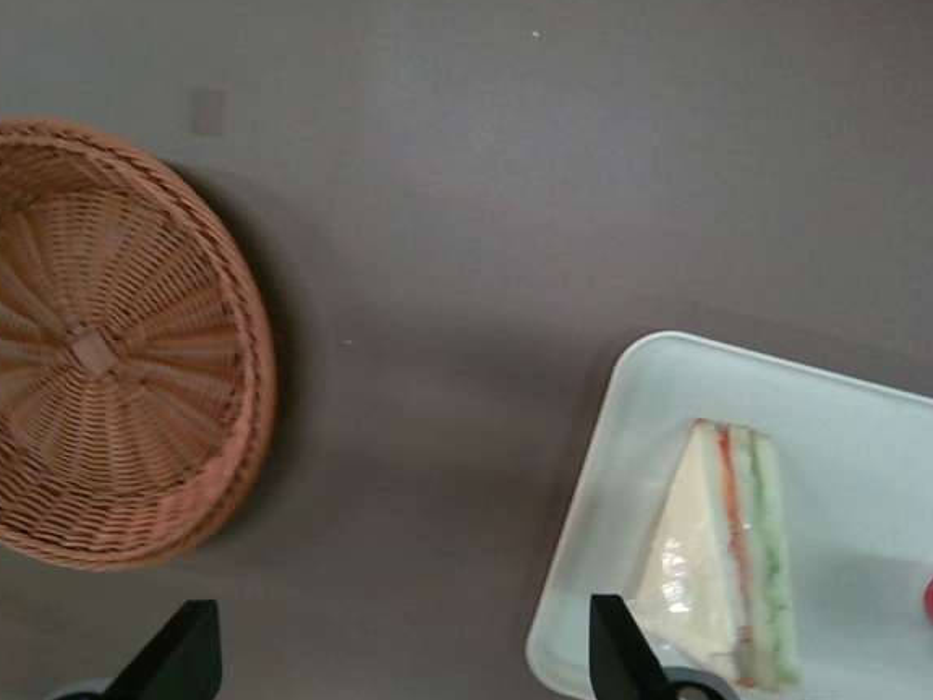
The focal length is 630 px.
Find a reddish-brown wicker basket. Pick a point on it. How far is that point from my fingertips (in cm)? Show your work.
Where the fingertips would meet: at (400, 576), depth ≈ 16.3 cm
Reddish-brown wicker basket: at (102, 375), depth ≈ 44.7 cm
Forward = object depth − fingertip depth = 44.7 − 16.3 = 28.4 cm
Right of the fingertips ≈ -23.4 cm
Down from the fingertips ≈ -5.3 cm
Total distance = √(forward² + right² + down²) = √(28.4² + (-23.4)² + (-5.3)²) = 37.2 cm
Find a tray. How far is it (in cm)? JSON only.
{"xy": [869, 454], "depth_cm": 38.7}
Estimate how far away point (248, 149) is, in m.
0.411
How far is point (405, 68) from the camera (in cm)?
38.6
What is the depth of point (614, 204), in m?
0.382
